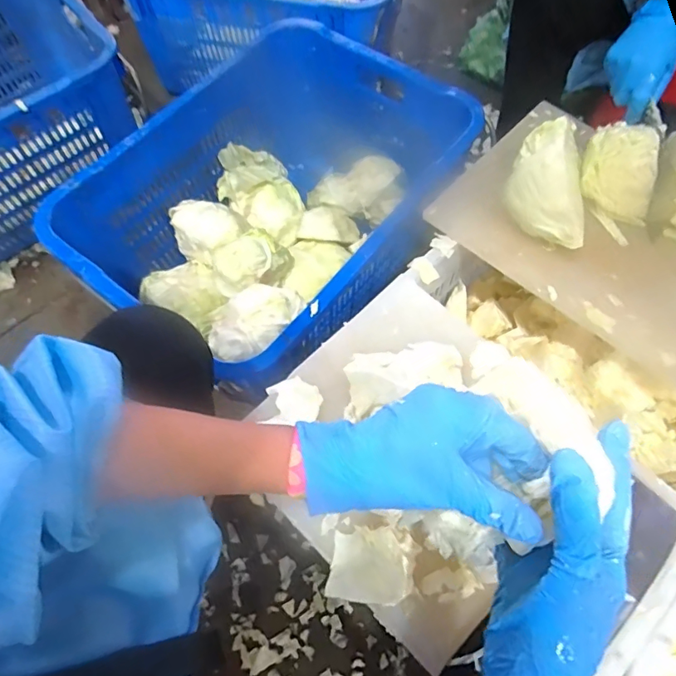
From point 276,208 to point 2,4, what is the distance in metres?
0.747

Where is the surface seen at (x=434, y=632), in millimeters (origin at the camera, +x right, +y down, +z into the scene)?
(88, 267, 443)

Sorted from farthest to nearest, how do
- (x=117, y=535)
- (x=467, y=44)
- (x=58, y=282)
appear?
(x=467, y=44) > (x=58, y=282) > (x=117, y=535)

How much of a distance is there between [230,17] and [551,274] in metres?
0.898

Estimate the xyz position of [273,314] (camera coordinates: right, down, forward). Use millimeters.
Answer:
(-90, -33, 680)

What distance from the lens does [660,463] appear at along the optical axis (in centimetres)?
57.6

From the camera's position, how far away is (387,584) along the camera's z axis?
1.437 ft

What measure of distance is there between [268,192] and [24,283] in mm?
556

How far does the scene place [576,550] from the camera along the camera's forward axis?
266 millimetres

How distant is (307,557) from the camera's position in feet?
2.507

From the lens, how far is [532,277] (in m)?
0.627

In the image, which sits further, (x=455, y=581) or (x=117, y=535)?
(x=455, y=581)

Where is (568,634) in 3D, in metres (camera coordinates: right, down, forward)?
(0.120, 0.154, 0.255)

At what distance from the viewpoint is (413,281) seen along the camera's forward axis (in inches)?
24.42

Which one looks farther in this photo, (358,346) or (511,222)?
(511,222)

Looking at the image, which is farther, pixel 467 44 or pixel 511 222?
pixel 467 44

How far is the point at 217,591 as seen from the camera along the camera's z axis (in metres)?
0.747

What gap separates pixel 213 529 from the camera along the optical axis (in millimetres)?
485

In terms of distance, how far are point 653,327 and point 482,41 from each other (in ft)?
3.131

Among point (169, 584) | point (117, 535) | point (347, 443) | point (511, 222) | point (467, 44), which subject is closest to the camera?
point (347, 443)

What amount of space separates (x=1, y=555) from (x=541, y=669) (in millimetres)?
290

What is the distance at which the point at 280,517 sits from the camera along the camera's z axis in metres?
0.791
